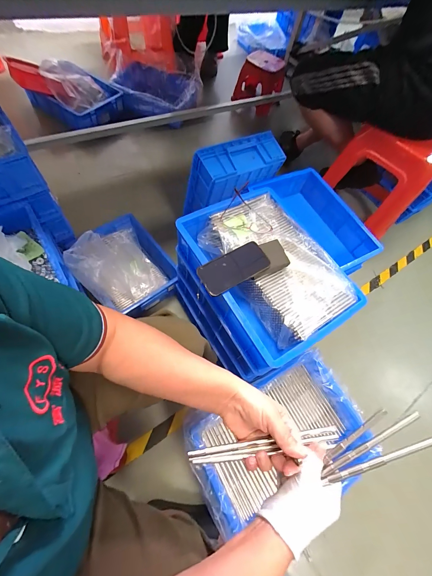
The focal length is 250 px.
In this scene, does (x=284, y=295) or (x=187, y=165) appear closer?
(x=284, y=295)

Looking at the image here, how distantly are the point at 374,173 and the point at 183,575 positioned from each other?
1.165 m

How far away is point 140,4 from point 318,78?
0.640 meters

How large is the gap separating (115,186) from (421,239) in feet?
5.011

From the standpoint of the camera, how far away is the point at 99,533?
13.14 inches

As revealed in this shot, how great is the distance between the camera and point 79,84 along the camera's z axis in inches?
44.99

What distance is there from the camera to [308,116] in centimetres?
99.0

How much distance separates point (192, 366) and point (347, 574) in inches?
33.11

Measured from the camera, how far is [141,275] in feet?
2.744

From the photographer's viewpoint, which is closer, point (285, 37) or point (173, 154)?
point (173, 154)

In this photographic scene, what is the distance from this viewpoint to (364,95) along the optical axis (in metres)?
0.784

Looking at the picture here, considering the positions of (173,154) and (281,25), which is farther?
(281,25)

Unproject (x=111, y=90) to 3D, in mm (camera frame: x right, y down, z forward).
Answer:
(-518, -985, 1238)

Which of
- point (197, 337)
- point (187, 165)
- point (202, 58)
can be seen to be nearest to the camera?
point (197, 337)

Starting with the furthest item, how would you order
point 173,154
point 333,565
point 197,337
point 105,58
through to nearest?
point 105,58
point 173,154
point 333,565
point 197,337

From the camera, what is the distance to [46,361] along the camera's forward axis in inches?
8.92

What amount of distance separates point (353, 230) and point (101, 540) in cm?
97.9

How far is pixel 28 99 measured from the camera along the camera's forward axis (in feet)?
3.660

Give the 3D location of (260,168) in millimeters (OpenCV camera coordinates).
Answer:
(146, -385, 795)

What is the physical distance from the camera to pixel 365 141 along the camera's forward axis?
0.862 metres

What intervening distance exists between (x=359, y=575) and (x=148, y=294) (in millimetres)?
989

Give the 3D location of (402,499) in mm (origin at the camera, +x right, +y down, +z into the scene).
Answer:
(573, 651, 743)

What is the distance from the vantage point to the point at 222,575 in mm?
264
